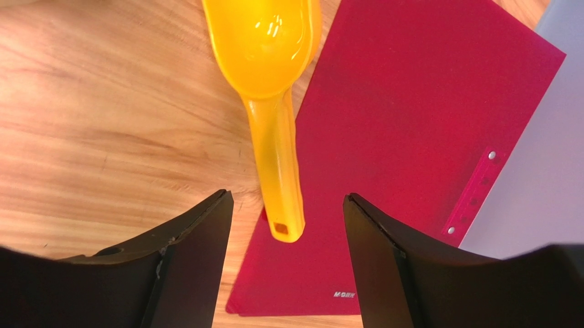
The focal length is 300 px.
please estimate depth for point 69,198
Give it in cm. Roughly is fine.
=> 17
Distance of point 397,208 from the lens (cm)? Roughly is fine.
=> 28
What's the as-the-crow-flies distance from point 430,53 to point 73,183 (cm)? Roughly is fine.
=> 27
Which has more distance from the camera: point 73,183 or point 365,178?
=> point 365,178
